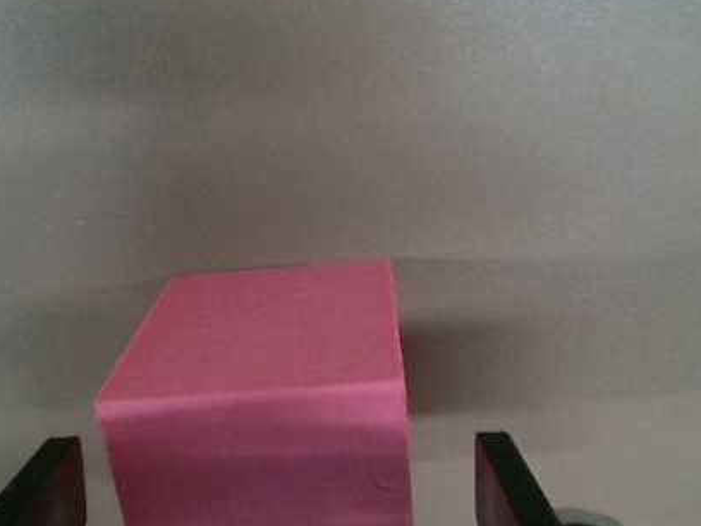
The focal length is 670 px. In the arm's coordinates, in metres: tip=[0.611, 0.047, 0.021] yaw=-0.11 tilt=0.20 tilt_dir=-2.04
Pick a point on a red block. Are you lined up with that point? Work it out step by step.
Red block: pixel (262, 446)
Spot straight below the gripper: (281, 442)
Error right in the picture ≈ 0.002 m
Error up in the picture ≈ 0.026 m
Picture right, in the arm's axes = (cos(yaw), sin(yaw)) = (cos(-0.11), sin(-0.11)) = (0.994, -0.110)
Picture up, in the arm's axes = (-sin(yaw), cos(yaw)) = (0.110, 0.994)
Move = error right × picture right + error up × picture up = 0.002 × (0.994, -0.110) + 0.026 × (0.110, 0.994) = (0.005, 0.026) m
Goal = tip + move = (0.611, 0.047) + (0.005, 0.026) = (0.616, 0.073) m
Distance to move = √(0.005² + 0.026²) = 0.026 m
Lined up (within 0.02 m)? 0.026 ≥ 0.02, so no
